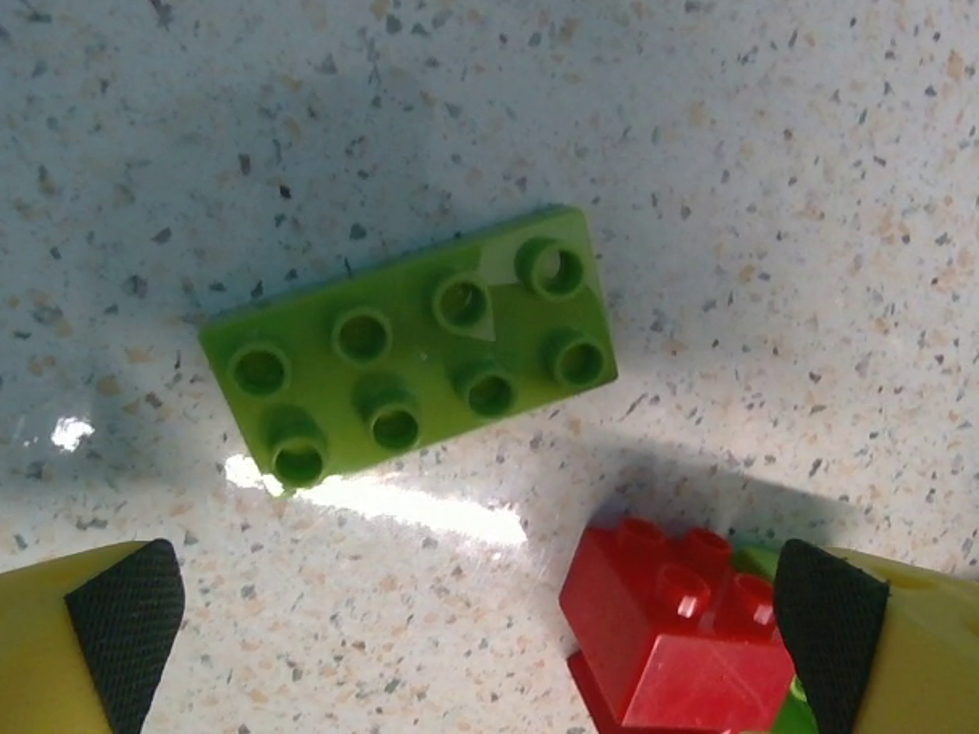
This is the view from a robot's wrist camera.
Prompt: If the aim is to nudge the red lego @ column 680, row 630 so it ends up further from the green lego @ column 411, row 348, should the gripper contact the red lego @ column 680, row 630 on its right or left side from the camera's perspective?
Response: Left.

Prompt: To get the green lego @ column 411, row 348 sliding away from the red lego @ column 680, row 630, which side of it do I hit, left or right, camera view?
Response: Right.

